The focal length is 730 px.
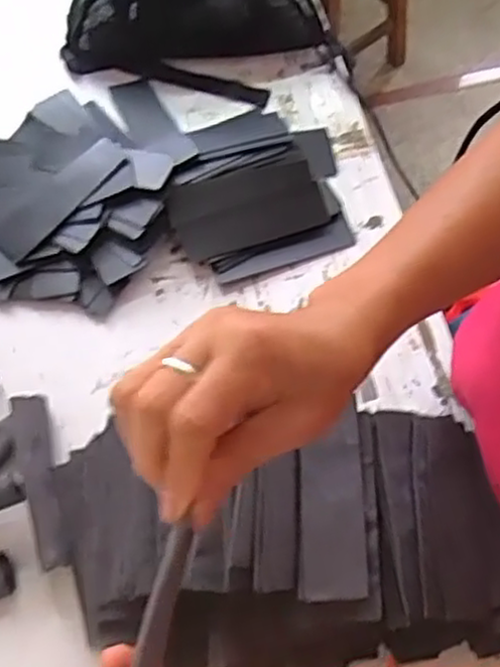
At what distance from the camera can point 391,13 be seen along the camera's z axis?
1.72m

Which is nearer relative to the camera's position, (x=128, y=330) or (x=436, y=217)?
(x=436, y=217)

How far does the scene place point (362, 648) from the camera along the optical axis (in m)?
0.55

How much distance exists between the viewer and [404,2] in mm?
1790

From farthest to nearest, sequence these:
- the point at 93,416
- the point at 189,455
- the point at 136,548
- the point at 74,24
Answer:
the point at 74,24 → the point at 93,416 → the point at 136,548 → the point at 189,455

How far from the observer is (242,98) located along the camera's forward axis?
0.82 metres

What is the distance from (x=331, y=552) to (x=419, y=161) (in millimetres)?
1378

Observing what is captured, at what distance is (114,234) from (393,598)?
1.407 ft

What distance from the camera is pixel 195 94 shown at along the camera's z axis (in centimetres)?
82.7

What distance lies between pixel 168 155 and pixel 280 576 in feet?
1.45

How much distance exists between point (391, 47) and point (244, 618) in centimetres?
161.4

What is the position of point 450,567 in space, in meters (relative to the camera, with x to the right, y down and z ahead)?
(0.145, 0.169, 0.524)

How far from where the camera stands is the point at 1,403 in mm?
685

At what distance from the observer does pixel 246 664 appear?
1.827 ft

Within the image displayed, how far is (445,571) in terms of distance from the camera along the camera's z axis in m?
0.52

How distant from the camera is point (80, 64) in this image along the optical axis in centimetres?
84.3

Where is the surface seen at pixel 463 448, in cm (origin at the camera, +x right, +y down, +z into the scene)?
(17.3, 9.3, 58.2)

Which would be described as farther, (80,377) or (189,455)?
(80,377)

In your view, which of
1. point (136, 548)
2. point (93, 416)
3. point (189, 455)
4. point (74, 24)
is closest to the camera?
point (189, 455)

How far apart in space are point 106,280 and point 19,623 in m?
0.30

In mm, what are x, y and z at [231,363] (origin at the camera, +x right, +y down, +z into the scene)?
(-7, 12, 305)

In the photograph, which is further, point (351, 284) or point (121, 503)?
point (121, 503)

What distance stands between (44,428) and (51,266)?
0.17 m
